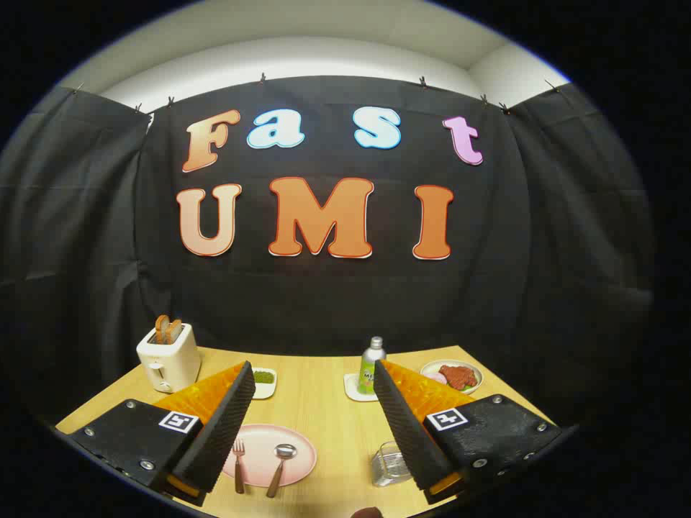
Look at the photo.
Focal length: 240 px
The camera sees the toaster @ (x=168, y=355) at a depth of 37.6 cm.
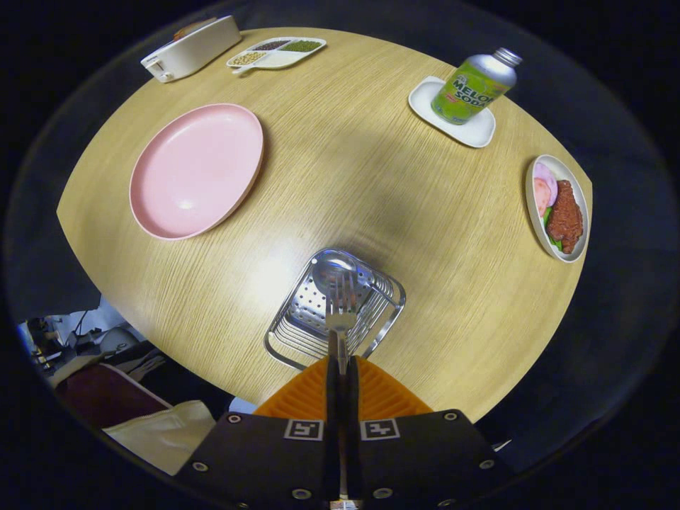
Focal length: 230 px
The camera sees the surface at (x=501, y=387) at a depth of 24.7 cm.
